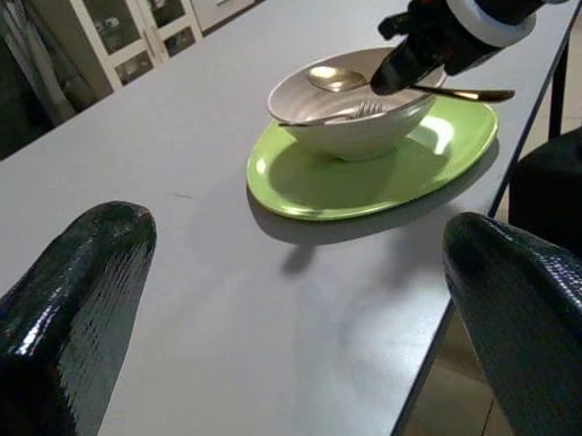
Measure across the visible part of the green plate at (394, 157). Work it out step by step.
Physical size: about 19.8 cm
Edges: (248, 179), (489, 143)
Apparent size = sqrt((489 - 248)^2 + (179 - 143)^2) = 244 px
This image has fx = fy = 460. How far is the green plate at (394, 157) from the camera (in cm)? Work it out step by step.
Distance = focal length * physical size / apparent size = 460 * 19.8 / 244 = 37.3 cm
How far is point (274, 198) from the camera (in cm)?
38.5
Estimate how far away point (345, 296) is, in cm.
28.6
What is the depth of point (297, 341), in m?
0.267
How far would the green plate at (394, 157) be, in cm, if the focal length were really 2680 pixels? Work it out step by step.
Distance = focal length * physical size / apparent size = 2680 * 19.8 / 244 = 217.5 cm
